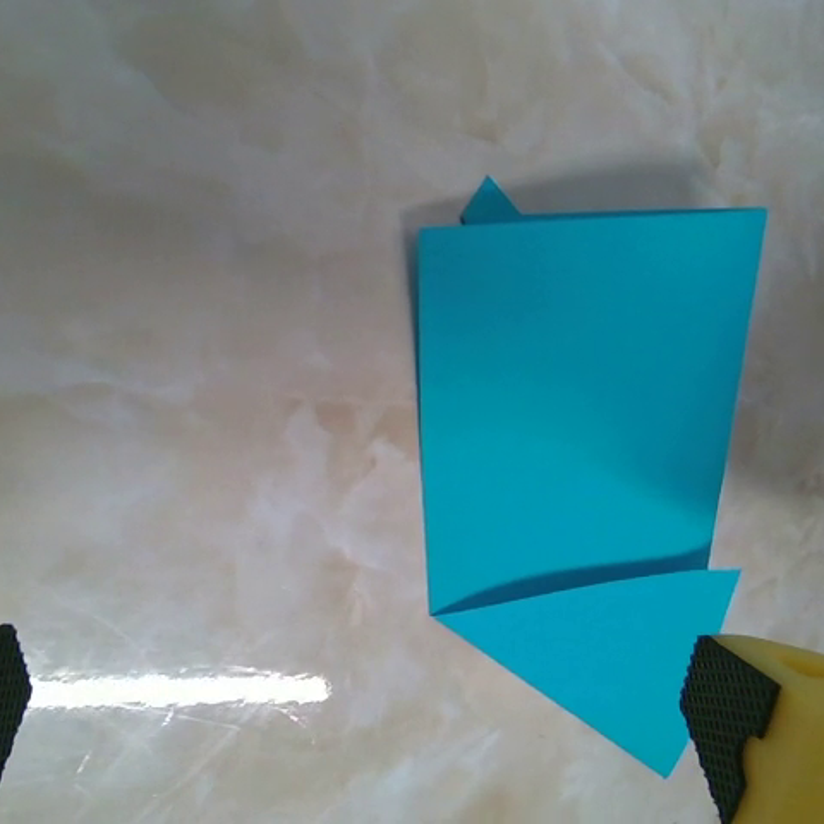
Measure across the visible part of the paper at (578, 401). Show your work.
Physical size ≈ 14.3 cm
Endpoints: (555, 699), (593, 215)
Apparent size = √((593 - 555)² + (699 - 215)²) = 485 px
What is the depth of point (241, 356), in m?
0.14
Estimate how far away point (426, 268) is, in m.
0.16
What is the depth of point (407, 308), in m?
0.16
